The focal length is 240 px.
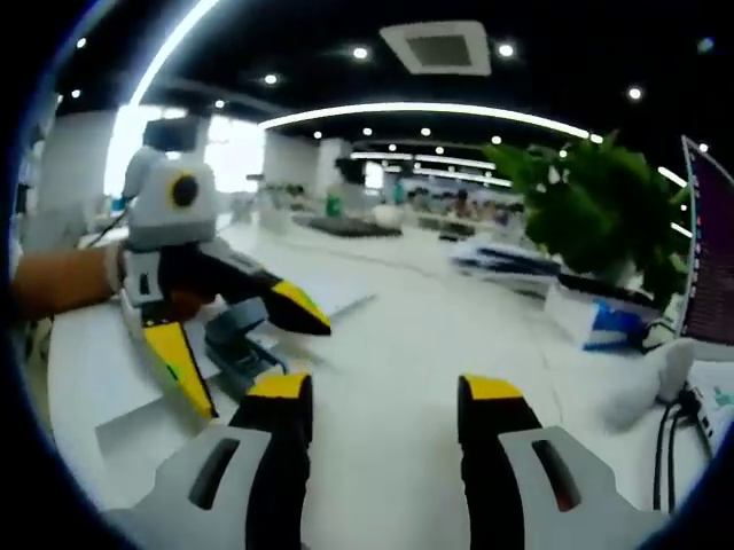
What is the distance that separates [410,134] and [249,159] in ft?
11.375

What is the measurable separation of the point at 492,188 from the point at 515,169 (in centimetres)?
522.4

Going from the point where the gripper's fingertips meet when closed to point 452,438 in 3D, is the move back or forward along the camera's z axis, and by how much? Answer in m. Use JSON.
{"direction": "back", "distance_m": 0.029}

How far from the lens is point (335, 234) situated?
2.138 feet

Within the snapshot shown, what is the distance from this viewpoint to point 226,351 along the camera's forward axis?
12.0cm

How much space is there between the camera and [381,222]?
0.751 metres

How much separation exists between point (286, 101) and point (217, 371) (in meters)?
5.013

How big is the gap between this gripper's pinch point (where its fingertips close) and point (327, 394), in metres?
0.045

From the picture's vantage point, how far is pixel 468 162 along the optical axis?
475.3cm

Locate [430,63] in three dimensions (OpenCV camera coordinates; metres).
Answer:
(0.560, -2.279, 1.964)

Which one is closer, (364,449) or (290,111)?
(364,449)

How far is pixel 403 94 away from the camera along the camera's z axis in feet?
10.439

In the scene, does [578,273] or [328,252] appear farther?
[328,252]

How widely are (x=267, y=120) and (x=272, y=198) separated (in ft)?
16.508

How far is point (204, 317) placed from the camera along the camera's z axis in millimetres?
171

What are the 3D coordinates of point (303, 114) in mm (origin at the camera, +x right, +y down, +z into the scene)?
(-1485, -2976, 3867)

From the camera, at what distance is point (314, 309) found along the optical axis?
15.5cm

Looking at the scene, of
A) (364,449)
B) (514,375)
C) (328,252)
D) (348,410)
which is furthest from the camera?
(328,252)

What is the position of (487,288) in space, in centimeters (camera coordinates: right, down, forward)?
(16.6, 3.1, 35.1)

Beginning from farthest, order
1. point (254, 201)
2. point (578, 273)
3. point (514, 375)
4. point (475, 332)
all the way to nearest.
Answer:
point (254, 201) → point (578, 273) → point (475, 332) → point (514, 375)

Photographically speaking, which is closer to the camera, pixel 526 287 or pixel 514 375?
pixel 514 375

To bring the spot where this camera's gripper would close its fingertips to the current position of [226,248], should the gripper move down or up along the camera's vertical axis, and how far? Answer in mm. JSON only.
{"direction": "up", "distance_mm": 71}

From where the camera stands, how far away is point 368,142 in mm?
5044

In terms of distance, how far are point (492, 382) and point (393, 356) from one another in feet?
0.291

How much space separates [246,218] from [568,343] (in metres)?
0.915

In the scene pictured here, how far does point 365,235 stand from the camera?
680 millimetres

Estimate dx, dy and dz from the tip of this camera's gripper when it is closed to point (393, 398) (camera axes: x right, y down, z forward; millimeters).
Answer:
(-3, 21, 0)
